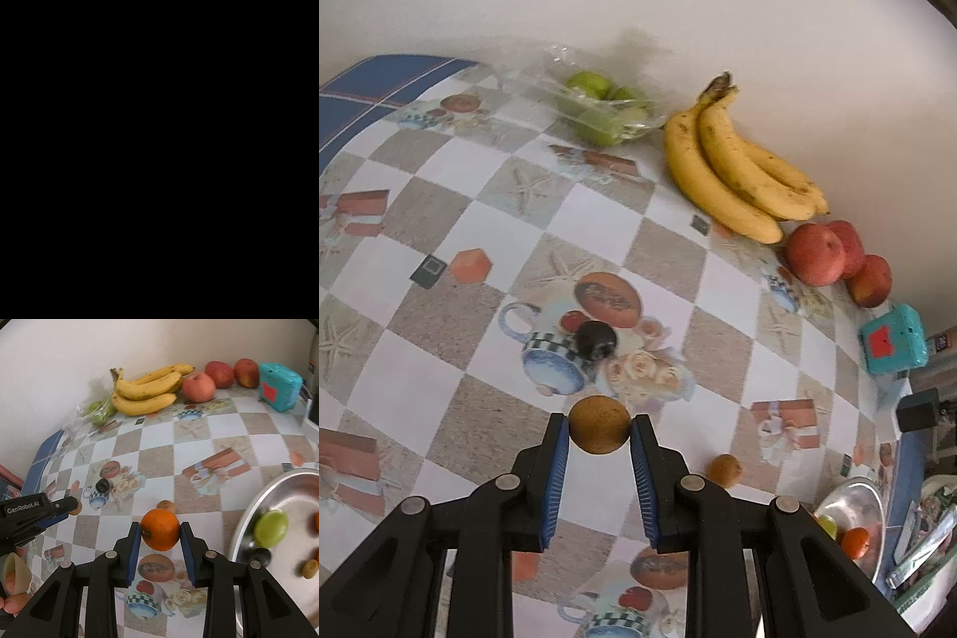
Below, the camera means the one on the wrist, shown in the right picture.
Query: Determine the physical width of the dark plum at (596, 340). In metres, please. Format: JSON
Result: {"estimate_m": 0.028}
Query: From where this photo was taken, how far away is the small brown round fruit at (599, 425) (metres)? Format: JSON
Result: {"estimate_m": 0.122}
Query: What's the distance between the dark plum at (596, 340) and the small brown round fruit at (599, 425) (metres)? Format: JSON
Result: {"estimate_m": 0.084}
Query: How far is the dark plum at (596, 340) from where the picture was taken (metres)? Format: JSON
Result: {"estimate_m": 0.199}
